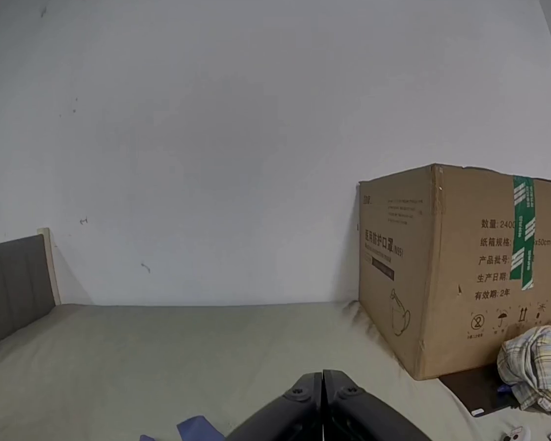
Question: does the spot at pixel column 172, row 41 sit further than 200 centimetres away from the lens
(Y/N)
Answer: N

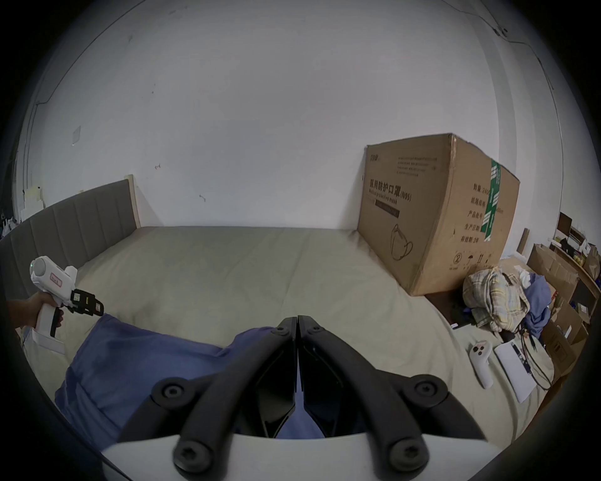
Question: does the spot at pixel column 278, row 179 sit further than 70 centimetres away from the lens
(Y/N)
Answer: Y

